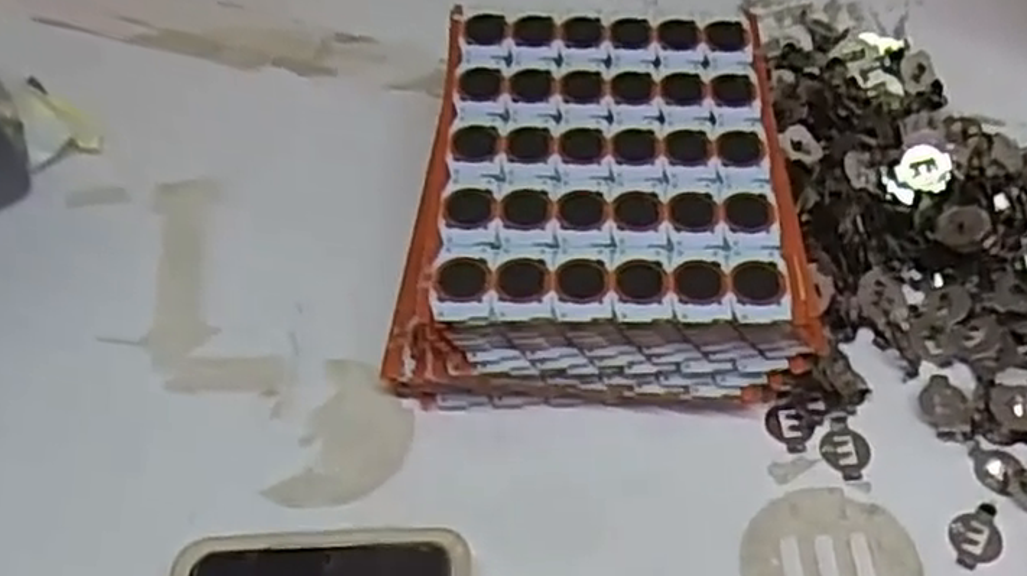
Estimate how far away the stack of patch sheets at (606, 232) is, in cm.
36.4
